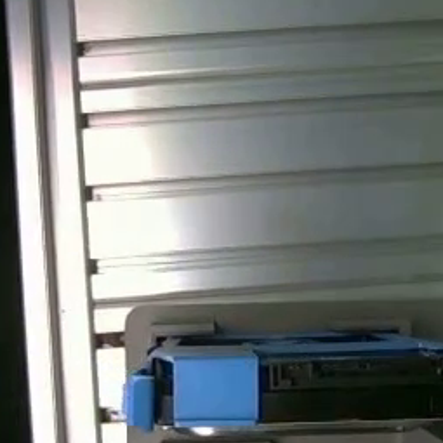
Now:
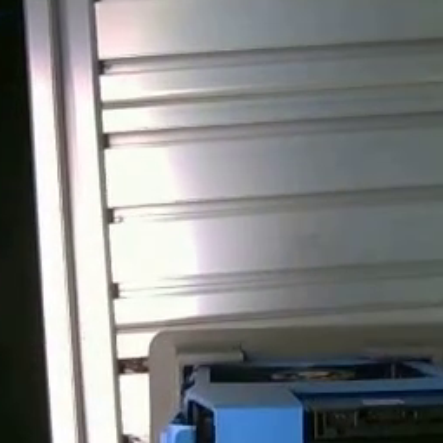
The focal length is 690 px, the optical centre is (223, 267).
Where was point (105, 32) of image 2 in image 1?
[84, 15]
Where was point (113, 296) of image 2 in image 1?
[91, 271]
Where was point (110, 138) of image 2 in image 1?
[89, 118]
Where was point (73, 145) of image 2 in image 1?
[53, 126]
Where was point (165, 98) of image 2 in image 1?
[147, 79]
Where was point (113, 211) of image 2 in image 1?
[92, 189]
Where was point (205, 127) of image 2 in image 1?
[188, 107]
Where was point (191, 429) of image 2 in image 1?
[150, 379]
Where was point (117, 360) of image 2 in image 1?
[94, 334]
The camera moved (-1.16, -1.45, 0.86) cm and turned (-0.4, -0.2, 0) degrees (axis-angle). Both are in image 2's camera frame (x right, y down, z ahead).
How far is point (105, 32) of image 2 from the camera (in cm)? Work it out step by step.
Match in image 1: (84, 15)
Lens distortion: small
Corrected for the turn = (84, 15) rotated by (0.4, 0.2, 0) degrees = (86, 10)
Parallax in y = 10 - 32 = -22 px
Pixels from centre = 10 - 267 = -257 px
Depth = (focal length * move down - pixels from centre * move ahead) / parallax = (690 * (-1.45) - (-257) * 0.86) / (-22) = (-1000.5 - (-221.02)) / (-22) = -779.48 / (-22) = 35.4 cm
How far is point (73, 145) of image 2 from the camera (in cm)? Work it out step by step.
Match in image 1: (53, 126)
Lens distortion: small
Corrected for the turn = (53, 126) rotated by (0.4, 0.2, 0) degrees = (55, 121)
Parallax in y = 121 - 145 = -24 px
Pixels from centre = 121 - 267 = -146 px
Depth = (focal length * move down - pixels from centre * move ahead) / parallax = (690 * (-1.45) - (-146) * 0.86) / (-24) = (-1000.5 - (-125.56)) / (-24) = -874.94 / (-24) = 36.5 cm
